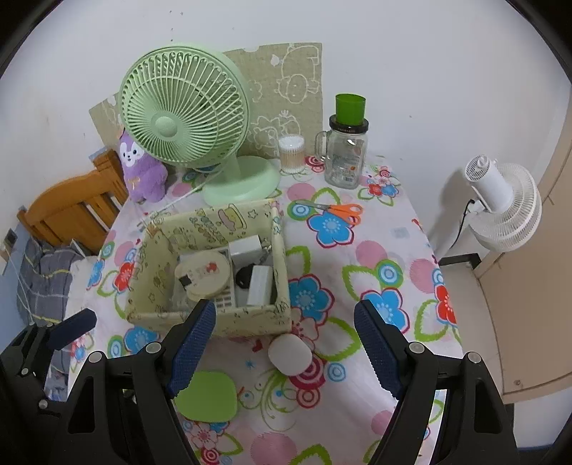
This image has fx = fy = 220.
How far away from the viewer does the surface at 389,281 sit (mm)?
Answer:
306
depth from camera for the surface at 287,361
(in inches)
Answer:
9.5
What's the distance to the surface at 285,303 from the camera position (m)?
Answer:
0.204
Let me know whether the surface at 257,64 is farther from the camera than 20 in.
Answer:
No.
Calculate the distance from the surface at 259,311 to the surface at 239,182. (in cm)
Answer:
30.9
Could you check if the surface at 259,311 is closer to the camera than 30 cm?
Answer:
Yes.
